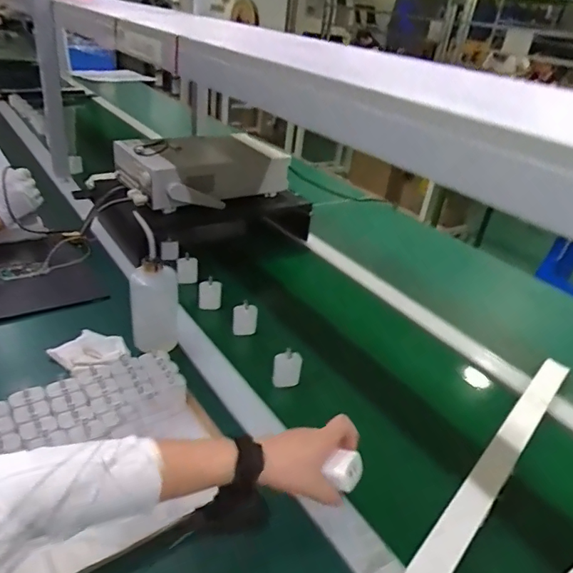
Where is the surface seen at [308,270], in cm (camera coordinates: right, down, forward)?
(5.0, -3.6, 108.2)

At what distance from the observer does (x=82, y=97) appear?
2.16 meters

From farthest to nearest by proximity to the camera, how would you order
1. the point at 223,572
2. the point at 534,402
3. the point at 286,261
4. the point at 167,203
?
the point at 286,261, the point at 167,203, the point at 534,402, the point at 223,572

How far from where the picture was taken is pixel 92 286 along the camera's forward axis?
91.2 cm

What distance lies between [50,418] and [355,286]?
658mm

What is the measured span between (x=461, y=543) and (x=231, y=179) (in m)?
0.83

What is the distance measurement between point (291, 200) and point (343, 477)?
2.626ft

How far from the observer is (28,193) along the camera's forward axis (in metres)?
1.01

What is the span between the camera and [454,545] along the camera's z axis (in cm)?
52.8

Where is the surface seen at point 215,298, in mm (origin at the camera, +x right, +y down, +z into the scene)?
(-139, 23, 946)

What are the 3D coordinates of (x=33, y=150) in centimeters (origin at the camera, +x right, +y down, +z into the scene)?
(-86.8, -46.5, 166.4)

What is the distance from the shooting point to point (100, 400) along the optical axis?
618 millimetres

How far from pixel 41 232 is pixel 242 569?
0.83 m

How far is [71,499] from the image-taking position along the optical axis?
0.41m

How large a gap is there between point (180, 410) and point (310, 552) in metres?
0.25

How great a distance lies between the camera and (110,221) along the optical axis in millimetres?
1081

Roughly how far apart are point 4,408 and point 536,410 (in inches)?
29.76

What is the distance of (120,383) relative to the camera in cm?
64.7

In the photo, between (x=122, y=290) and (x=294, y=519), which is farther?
(x=122, y=290)

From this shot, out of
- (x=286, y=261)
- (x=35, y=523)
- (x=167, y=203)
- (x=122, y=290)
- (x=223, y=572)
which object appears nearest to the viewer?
(x=35, y=523)

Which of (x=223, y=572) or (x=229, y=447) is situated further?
(x=223, y=572)

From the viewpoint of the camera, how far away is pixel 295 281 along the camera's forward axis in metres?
1.08

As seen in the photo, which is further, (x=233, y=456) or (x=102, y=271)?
(x=102, y=271)
